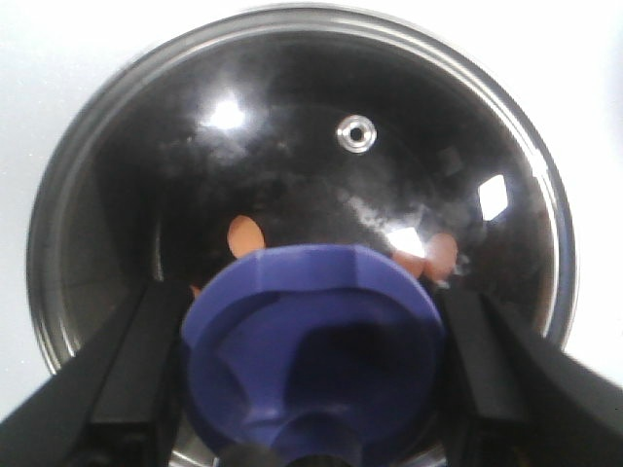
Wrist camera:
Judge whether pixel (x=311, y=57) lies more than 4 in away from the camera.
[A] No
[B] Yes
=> [B] Yes
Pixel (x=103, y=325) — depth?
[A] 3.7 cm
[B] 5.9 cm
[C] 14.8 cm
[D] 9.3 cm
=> [D] 9.3 cm
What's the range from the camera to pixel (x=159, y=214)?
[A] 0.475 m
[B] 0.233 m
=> [B] 0.233 m
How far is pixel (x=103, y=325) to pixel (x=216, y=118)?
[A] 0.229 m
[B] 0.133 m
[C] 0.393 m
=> [B] 0.133 m
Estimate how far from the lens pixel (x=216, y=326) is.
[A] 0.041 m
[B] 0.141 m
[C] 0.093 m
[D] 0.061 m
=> [C] 0.093 m
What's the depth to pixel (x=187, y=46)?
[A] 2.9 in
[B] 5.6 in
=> [B] 5.6 in
